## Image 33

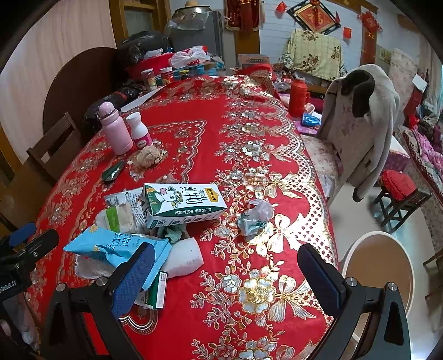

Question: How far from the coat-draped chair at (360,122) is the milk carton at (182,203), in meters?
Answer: Roughly 0.765 meters in a straight line.

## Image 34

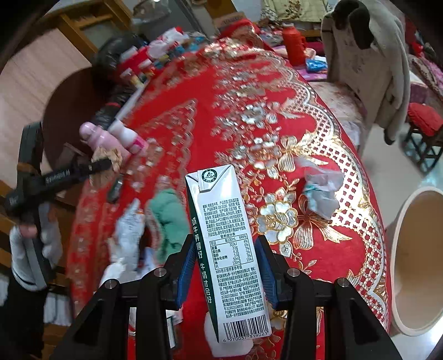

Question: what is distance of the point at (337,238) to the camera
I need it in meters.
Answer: Its depth is about 0.154 meters.

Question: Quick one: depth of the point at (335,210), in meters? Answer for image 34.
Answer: It's roughly 0.159 meters from the lens.

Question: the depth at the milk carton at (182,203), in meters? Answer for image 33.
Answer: Estimated at 0.212 meters.

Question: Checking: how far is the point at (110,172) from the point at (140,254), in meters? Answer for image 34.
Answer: Approximately 0.135 meters.

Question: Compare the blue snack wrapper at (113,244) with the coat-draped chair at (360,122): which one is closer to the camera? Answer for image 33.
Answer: The blue snack wrapper.

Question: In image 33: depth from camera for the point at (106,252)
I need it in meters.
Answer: Looks like 0.148 meters.

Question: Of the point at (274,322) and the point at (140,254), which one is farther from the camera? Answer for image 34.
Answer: That would be the point at (140,254).

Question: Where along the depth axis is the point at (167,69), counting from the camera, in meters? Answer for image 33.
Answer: That's 0.728 meters.

